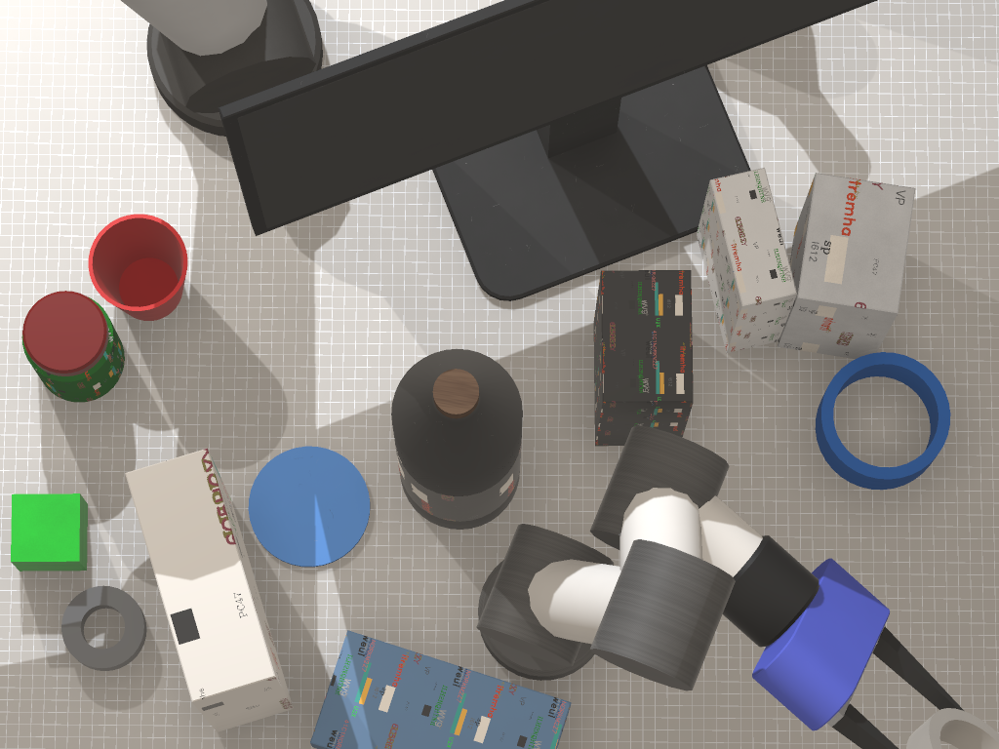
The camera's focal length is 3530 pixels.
Q: How far would I have to move to get from the jar at 73,346 to the coaster at 309,506 in a straight line, in m?
A: 0.22 metres
Q: What's the depth of the jar at 73,346 in this frame, in m?
A: 2.50 metres
Q: How far is the spot at pixel 915,235 from where the picture was taken, in m?
A: 2.63 metres
